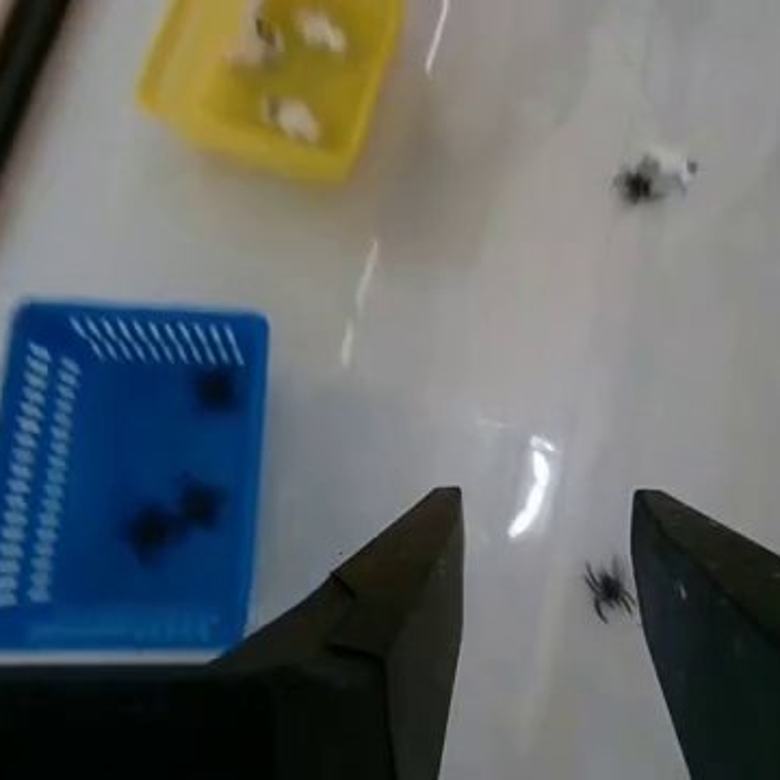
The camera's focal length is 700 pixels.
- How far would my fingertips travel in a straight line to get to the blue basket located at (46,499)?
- 31.9cm
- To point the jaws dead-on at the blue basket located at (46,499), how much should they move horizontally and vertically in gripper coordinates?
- Left: 22.4cm, down: 10.6cm
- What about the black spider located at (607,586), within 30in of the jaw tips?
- Yep
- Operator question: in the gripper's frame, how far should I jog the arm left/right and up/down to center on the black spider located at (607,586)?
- Right: 5.6cm, down: 17.6cm
